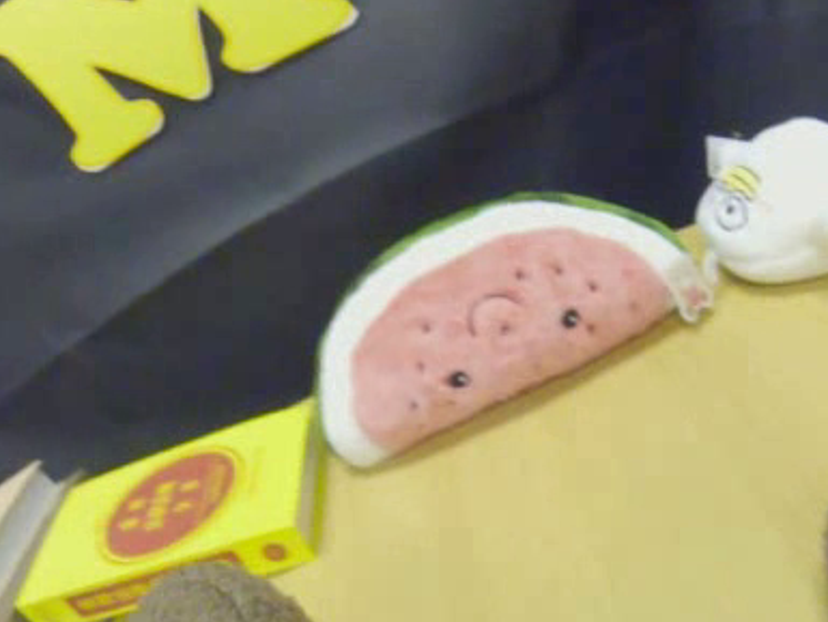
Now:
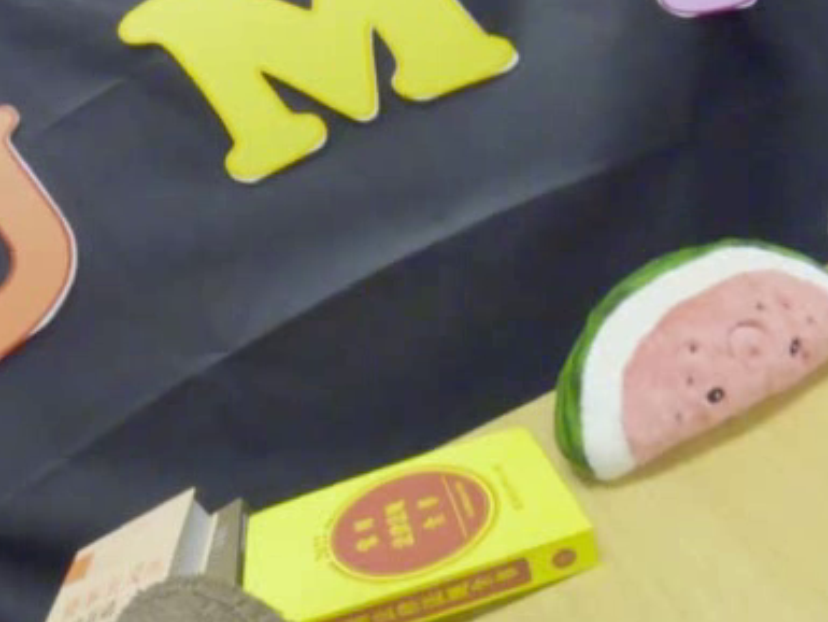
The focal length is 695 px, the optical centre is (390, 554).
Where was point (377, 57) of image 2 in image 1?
[205, 35]
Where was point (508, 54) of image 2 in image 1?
[345, 12]
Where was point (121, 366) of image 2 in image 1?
[4, 347]
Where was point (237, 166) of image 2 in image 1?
[82, 158]
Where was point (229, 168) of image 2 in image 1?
[75, 161]
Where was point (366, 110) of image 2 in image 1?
[200, 89]
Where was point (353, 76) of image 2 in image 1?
[183, 58]
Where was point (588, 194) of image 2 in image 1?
[440, 148]
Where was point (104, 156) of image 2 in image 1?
out of view
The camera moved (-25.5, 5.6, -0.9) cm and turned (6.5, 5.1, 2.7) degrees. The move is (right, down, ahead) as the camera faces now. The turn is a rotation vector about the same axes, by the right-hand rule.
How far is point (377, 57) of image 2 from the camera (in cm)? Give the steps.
Same point in image 1: (205, 35)
Lens distortion: too large to triangulate
Depth by eye: about 55.3 cm
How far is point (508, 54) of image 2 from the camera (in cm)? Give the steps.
Same point in image 1: (345, 12)
Lens distortion: too large to triangulate
Depth by eye: about 56.1 cm
